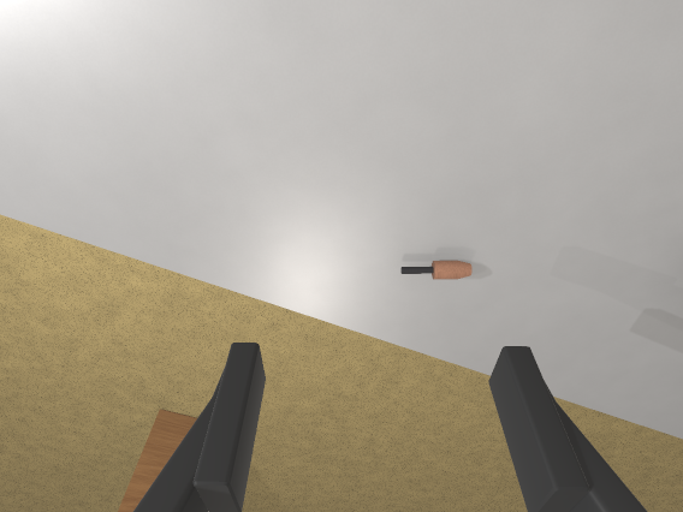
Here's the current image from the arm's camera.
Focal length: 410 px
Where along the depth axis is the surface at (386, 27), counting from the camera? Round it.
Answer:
about 16cm
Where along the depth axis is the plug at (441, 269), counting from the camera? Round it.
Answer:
about 22cm
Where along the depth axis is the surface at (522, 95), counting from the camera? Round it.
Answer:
about 17cm
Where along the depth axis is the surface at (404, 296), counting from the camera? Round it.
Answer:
about 25cm
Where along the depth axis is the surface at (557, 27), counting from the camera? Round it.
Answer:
about 16cm
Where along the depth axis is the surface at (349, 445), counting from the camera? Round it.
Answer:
about 170cm
